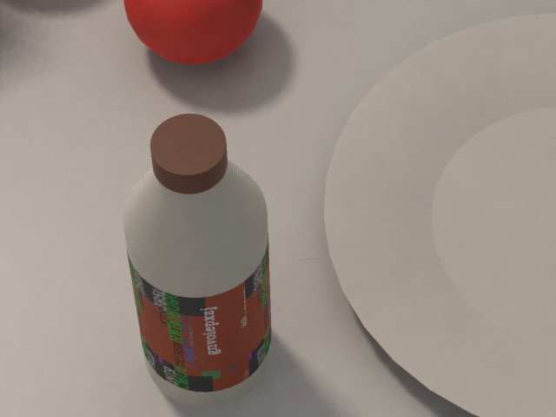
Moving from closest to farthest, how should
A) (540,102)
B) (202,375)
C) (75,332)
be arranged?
(202,375) < (75,332) < (540,102)

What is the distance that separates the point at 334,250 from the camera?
80.6 cm

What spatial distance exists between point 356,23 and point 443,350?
0.212 metres

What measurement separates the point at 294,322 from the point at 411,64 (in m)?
0.158

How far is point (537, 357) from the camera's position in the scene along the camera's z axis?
0.782 meters

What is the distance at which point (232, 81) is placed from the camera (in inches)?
34.82

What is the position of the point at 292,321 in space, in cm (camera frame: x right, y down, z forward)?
(0.7, 5.4, 80.2)

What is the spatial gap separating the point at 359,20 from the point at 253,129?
9.3 cm

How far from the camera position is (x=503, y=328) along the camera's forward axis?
0.794m

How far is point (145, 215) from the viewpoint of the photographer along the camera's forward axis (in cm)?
67.9

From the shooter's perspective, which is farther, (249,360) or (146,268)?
(249,360)

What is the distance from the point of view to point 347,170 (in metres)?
0.833

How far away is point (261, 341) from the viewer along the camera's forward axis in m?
0.756

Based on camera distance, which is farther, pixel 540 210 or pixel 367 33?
pixel 367 33

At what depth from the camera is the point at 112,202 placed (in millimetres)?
842

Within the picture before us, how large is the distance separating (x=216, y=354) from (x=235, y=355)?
0.012 m

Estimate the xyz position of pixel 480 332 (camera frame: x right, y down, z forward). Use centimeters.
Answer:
(9.6, 5.8, 78.9)
